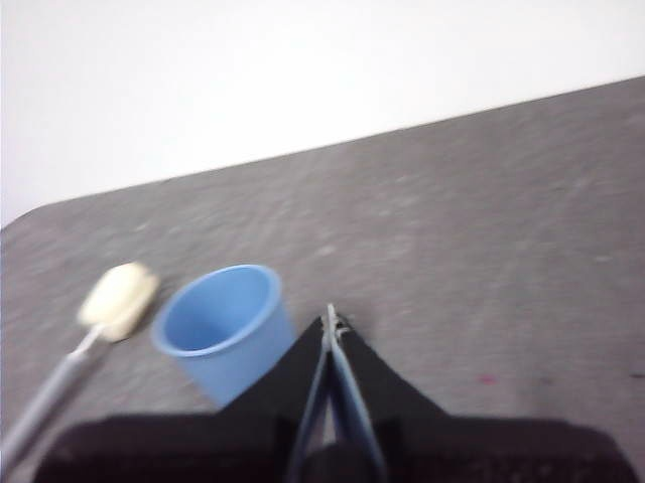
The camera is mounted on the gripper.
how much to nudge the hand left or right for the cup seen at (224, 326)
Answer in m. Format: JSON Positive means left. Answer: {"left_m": 0.078}
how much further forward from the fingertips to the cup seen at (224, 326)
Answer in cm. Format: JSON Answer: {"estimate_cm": 17.5}
